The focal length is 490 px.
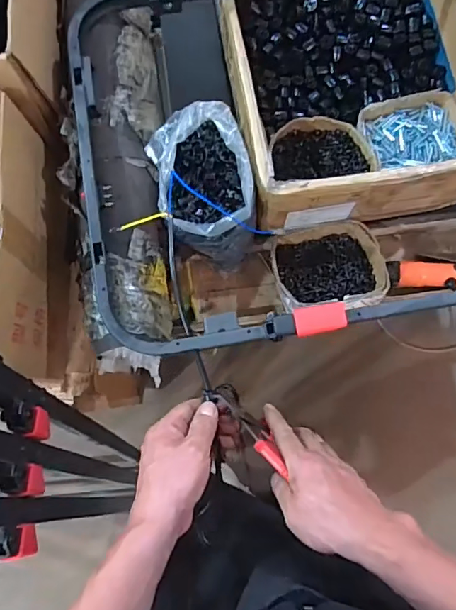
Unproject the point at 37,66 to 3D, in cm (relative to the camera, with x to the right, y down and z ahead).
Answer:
(-24.8, -31.0, 61.5)

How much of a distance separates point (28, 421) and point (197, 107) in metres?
0.444

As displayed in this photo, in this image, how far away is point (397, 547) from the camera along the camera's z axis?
0.445 m

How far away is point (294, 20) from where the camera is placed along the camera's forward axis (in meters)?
0.787

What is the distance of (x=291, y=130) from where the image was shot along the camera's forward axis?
0.758 metres

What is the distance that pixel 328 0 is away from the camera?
0.781 m

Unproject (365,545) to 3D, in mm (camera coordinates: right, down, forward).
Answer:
(121, 211, 455)

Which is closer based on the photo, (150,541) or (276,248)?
(150,541)

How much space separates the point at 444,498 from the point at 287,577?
3.030 feet

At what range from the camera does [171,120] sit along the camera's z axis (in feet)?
2.130

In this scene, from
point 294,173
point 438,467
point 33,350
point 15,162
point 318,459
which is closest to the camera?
point 318,459

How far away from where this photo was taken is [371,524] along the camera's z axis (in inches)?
18.07

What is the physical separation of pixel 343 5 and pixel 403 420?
1.033m

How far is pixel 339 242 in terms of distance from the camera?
0.785 metres

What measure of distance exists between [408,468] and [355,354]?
32.0 cm

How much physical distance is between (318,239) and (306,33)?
0.352 metres

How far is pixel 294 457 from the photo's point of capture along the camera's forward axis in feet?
1.737

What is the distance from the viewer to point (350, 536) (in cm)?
46.1

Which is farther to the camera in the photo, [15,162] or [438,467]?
[438,467]

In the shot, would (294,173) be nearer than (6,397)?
No

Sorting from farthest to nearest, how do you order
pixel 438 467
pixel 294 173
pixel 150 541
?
pixel 438 467
pixel 294 173
pixel 150 541

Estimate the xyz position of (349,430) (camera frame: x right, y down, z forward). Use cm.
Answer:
(33.7, 34.2, 139.7)

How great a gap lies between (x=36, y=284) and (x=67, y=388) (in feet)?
0.668
